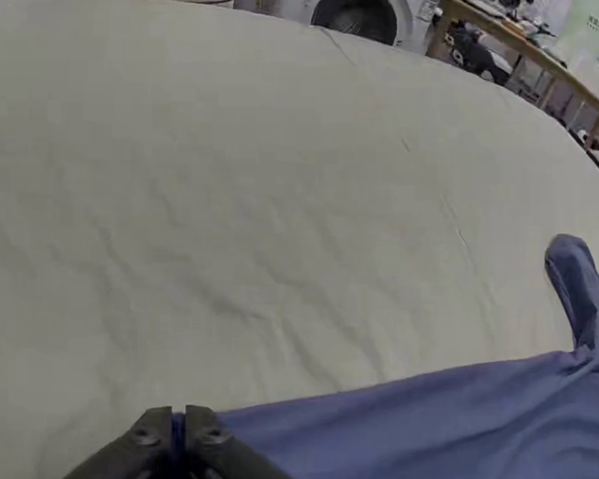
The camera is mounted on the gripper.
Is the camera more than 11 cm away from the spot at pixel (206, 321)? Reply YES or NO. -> YES
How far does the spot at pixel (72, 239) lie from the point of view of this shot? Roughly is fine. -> The depth is 20 cm.
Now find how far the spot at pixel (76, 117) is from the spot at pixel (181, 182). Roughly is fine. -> About 13 cm apart.
